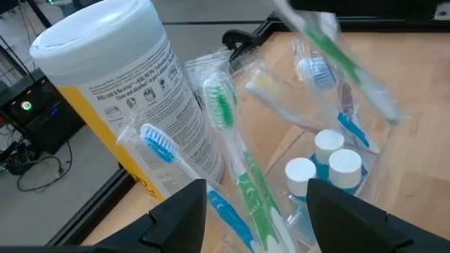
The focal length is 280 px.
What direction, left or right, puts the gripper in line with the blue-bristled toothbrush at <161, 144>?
left
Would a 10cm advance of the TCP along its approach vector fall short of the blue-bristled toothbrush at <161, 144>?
no
